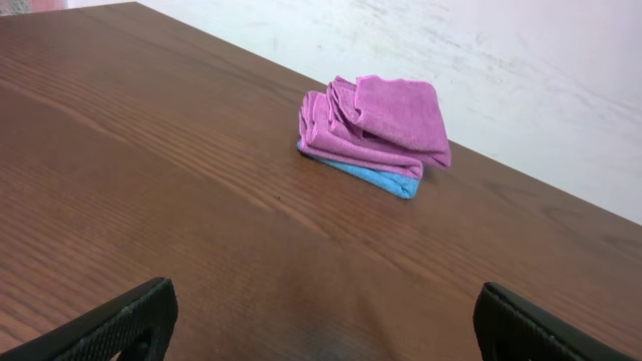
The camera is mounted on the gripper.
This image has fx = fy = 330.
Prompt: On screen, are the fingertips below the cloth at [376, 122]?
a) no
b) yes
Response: b)

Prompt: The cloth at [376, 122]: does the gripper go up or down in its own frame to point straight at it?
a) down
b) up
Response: a)

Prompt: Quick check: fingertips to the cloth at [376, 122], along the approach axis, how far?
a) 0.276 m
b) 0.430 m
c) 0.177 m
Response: a)

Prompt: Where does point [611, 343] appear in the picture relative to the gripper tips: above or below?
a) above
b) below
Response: b)

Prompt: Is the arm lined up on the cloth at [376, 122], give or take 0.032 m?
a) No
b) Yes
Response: a)

